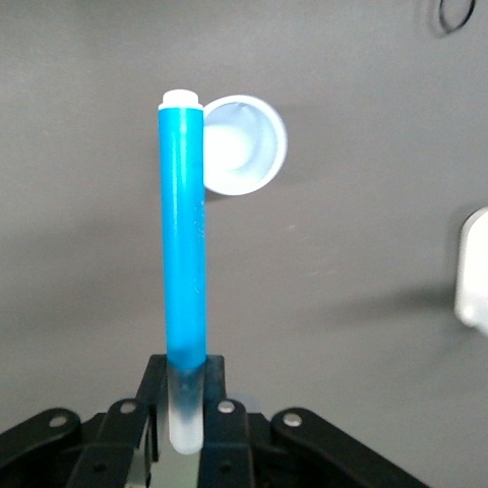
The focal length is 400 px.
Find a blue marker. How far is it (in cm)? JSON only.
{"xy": [179, 111], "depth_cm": 12.5}
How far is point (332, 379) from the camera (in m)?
0.591
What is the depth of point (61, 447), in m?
0.106
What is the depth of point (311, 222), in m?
0.501
